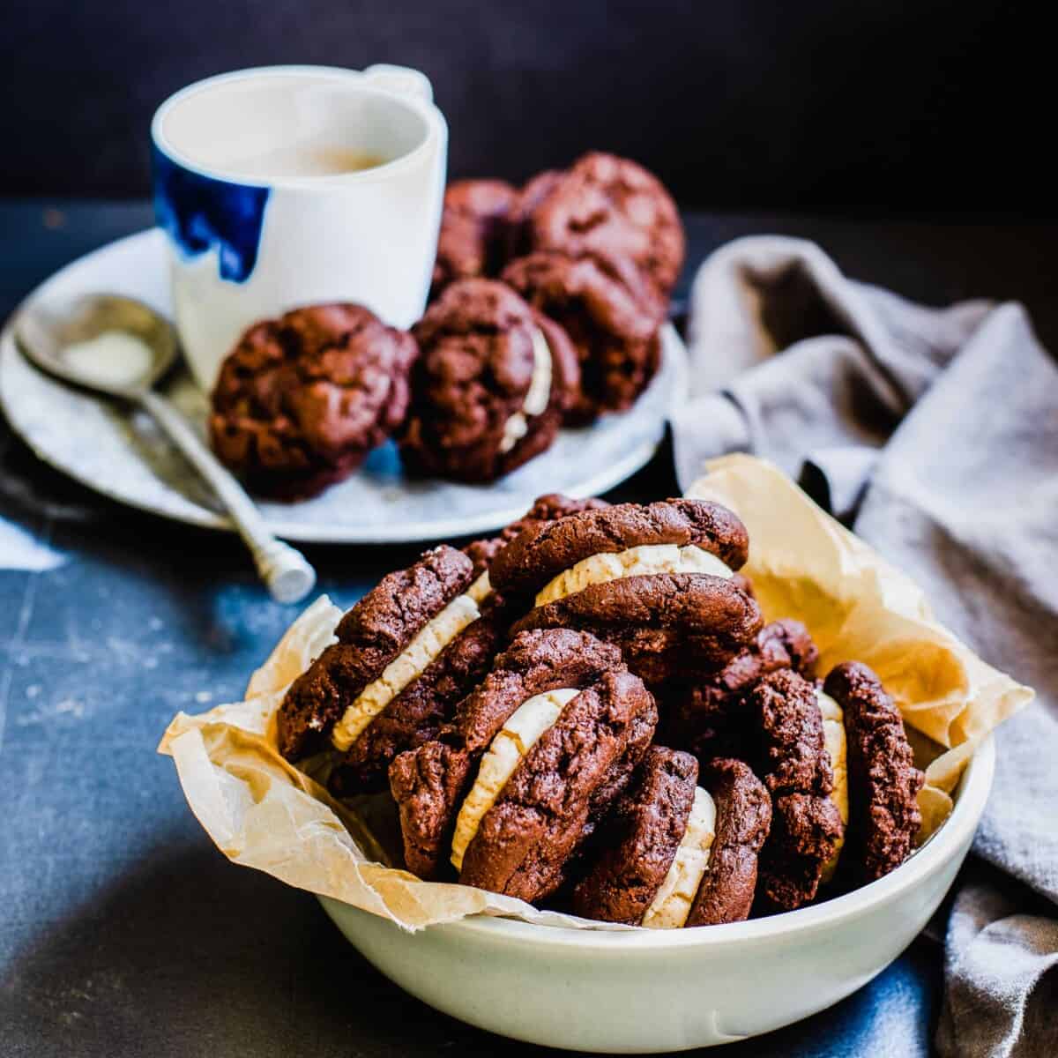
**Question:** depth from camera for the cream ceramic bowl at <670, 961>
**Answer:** 40.2 centimeters.

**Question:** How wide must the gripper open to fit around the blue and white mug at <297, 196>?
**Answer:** 9.3 centimeters.

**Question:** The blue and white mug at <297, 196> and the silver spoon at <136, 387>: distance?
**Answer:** 9.5 centimeters.

